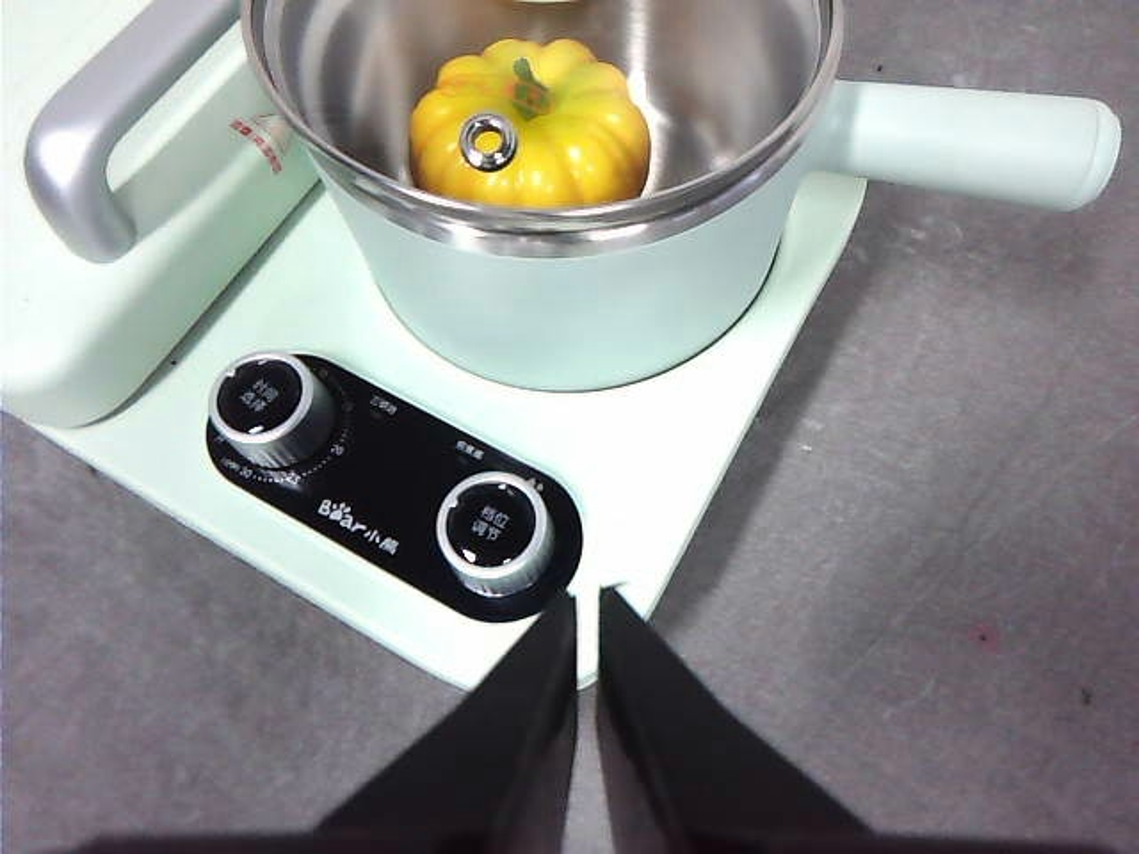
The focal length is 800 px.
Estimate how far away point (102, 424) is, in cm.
27.2
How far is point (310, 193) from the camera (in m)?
0.308
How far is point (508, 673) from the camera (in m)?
0.094
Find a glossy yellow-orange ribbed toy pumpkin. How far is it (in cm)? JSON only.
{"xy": [529, 127], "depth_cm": 24.9}
